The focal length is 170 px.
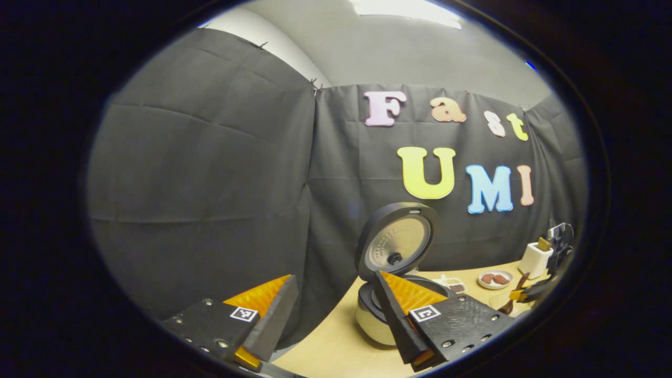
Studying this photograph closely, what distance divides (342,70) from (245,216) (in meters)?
2.945

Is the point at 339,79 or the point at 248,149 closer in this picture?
the point at 248,149

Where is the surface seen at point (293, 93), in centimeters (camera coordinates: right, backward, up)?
(-28.5, -91.6, 73.8)

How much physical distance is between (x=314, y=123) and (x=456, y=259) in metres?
1.342

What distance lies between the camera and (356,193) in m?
0.930

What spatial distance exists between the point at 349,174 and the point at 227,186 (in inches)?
25.85

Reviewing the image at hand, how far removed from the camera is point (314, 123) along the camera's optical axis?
1110mm

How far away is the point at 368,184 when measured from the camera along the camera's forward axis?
920 mm

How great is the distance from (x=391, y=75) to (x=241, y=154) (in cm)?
275.6

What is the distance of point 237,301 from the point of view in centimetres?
8.0

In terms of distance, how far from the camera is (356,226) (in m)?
0.901

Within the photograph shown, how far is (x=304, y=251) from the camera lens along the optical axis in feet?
3.047

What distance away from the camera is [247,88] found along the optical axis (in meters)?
0.589

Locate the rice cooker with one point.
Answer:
(375, 323)

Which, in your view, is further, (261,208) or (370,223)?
(261,208)

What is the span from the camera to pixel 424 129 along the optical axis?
2.868 feet

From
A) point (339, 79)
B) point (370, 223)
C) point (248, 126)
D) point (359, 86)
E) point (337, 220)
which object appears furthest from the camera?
point (339, 79)

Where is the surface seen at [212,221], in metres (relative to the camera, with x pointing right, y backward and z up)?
(-0.448, -0.478, -0.126)
